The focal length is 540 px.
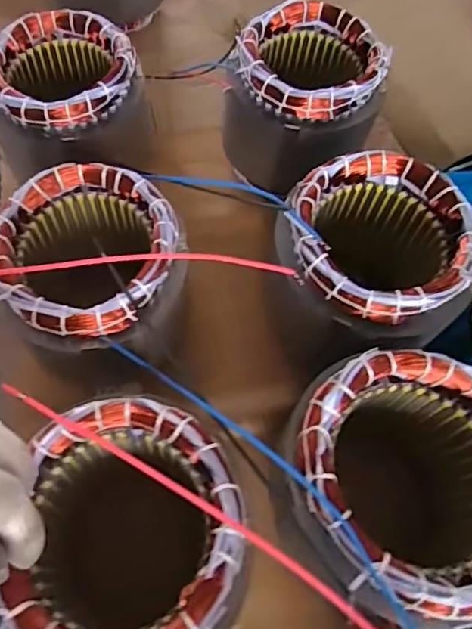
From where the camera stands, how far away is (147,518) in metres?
0.47

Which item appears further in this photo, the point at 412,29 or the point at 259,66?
the point at 412,29

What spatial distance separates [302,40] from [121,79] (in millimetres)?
210

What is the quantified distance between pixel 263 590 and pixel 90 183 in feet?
1.13

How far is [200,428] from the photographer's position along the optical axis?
0.34 metres

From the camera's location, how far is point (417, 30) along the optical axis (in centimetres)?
69.8

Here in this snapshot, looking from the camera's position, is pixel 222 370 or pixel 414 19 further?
pixel 414 19

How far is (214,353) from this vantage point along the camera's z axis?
0.51 meters

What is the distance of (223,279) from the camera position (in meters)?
0.52

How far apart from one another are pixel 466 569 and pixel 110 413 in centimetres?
22.2

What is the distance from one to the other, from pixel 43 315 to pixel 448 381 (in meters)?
0.27

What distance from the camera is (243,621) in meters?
0.45

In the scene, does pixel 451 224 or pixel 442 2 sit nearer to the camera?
pixel 451 224

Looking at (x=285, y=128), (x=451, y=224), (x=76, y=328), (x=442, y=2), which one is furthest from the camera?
(x=442, y=2)

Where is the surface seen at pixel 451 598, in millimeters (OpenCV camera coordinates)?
(108, 141, 318)

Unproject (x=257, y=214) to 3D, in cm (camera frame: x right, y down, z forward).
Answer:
(2.3, -11.3, 59.6)

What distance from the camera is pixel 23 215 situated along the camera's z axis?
414 millimetres

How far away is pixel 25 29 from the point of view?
48.6cm

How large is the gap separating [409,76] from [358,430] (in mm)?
505

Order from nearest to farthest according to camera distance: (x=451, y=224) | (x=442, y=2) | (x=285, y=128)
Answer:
(x=451, y=224) < (x=285, y=128) < (x=442, y=2)

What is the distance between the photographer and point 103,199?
0.44 metres

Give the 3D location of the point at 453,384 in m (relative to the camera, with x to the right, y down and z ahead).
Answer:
(0.138, 0.041, 0.373)

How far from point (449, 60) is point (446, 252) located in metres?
0.41
